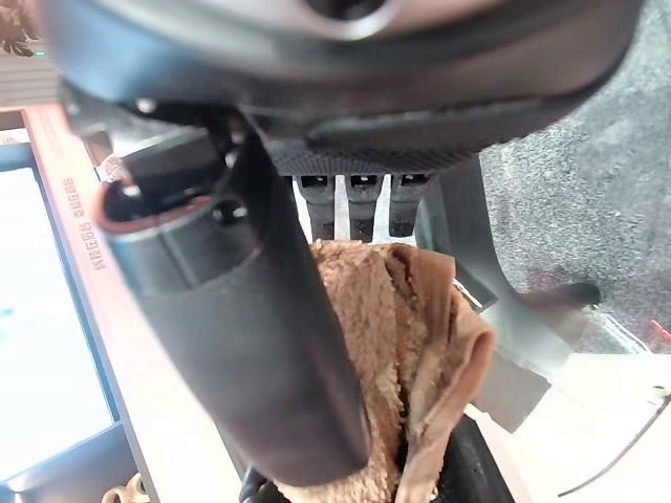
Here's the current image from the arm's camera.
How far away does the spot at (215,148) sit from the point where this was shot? Roughly 5 centimetres.
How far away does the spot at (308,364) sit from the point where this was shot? Roughly 7 centimetres.
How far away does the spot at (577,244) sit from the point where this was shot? Roughly 53 centimetres.
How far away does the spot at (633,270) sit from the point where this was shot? Roughly 48 centimetres.
